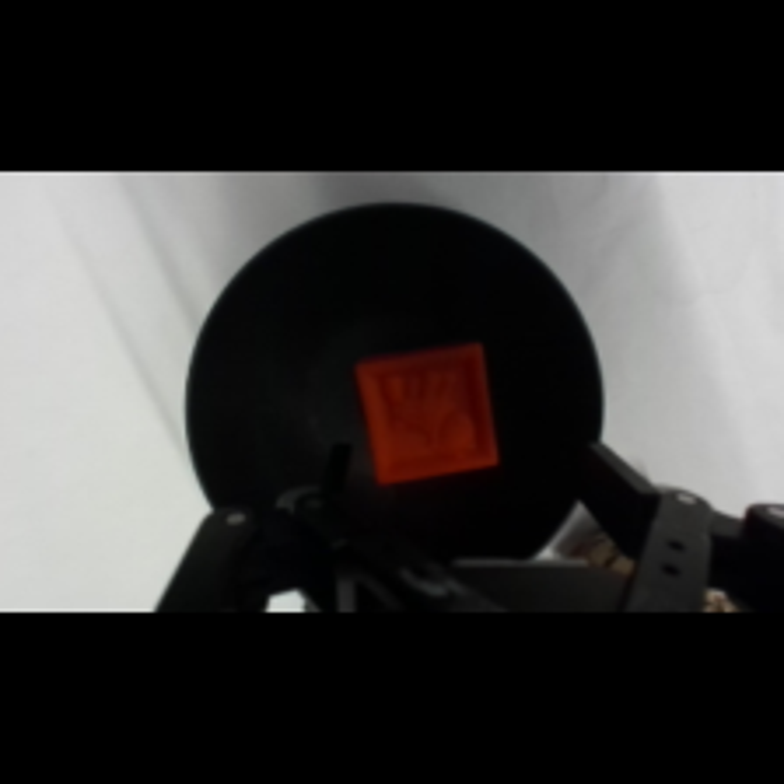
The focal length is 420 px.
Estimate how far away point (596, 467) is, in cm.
13.7
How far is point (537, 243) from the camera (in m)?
0.224
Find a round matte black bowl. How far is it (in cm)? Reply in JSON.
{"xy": [264, 351], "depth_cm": 21.1}
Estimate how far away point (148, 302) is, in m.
0.233
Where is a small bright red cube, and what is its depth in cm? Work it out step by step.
Position in the image: (428, 414)
Edges: (364, 424), (488, 405)
Apparent size = √((488 − 364)² + (424 − 405)²) = 125 px
Physical size ≈ 5.7 cm
Distance = focal length × physical size ÷ apparent size = 420 × 5.7 ÷ 125 = 19.2 cm
